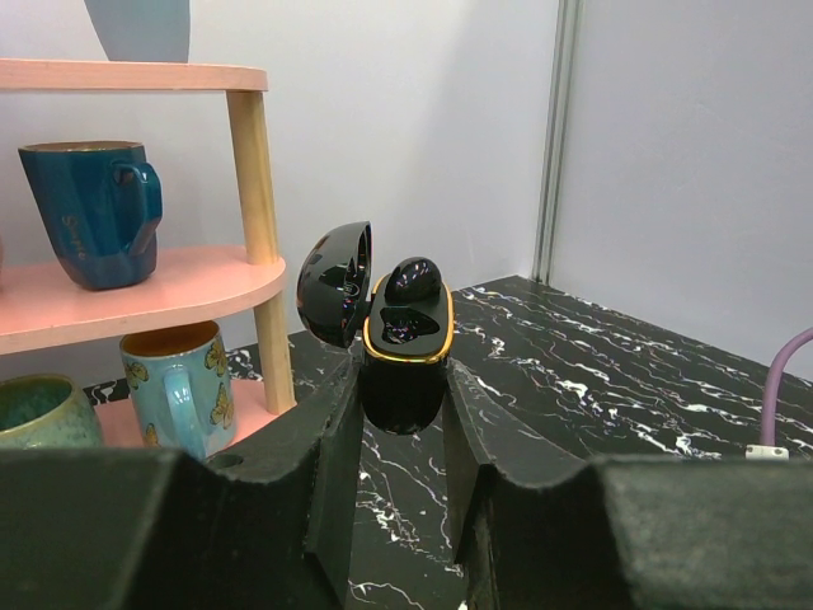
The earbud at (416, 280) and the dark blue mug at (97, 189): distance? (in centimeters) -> 33.0
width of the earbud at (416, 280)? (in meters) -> 0.015
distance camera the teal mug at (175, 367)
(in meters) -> 0.406
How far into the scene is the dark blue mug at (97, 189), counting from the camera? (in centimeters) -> 35.9
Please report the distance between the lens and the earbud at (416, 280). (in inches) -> 5.4
